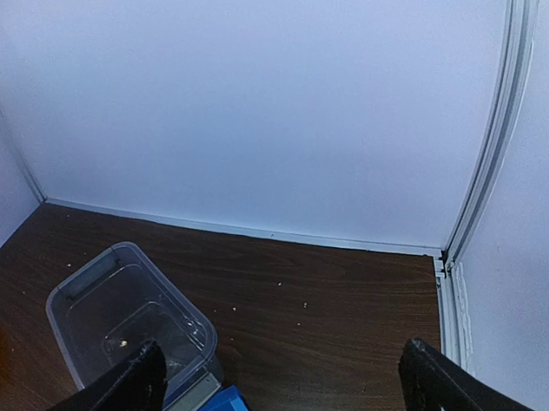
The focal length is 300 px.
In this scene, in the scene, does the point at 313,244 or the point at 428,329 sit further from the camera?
the point at 313,244

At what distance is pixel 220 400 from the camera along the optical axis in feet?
0.924

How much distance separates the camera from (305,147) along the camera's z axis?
1.502 feet

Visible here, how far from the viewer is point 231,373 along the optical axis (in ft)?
1.198

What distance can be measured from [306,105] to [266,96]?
61mm

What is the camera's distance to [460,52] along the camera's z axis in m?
0.296

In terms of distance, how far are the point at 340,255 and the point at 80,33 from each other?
0.651 m

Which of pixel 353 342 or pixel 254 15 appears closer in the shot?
pixel 254 15

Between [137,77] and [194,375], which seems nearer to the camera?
[194,375]

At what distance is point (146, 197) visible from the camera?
64.3 cm

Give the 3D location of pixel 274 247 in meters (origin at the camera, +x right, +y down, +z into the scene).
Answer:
(-0.001, 0.079, 0.549)

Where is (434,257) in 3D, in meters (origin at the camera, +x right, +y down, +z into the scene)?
(0.300, 0.097, 0.491)

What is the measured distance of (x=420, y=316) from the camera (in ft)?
1.322

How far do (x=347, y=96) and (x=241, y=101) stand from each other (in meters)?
0.161

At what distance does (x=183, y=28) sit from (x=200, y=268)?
41.0 centimetres

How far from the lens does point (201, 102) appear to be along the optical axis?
1.486 feet

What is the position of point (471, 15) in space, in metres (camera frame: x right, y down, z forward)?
(0.248, -0.241, 0.260)

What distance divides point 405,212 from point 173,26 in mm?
491

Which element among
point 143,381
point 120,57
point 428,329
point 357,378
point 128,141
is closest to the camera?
point 143,381

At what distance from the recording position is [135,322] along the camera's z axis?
1.413ft

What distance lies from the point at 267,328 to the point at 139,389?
370 millimetres

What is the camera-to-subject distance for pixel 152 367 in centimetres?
8.3

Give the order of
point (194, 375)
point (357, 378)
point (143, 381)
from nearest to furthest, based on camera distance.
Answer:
point (143, 381) → point (194, 375) → point (357, 378)
